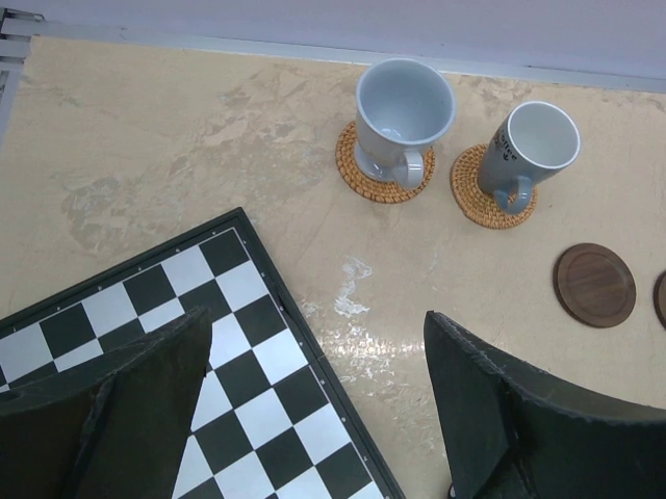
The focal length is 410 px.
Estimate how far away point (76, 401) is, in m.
0.070
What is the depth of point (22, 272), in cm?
36.1
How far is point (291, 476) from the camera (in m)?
0.322
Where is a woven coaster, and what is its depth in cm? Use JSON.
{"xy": [387, 192], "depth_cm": 42.2}
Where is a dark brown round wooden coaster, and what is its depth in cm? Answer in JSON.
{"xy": [593, 281], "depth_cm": 41.9}
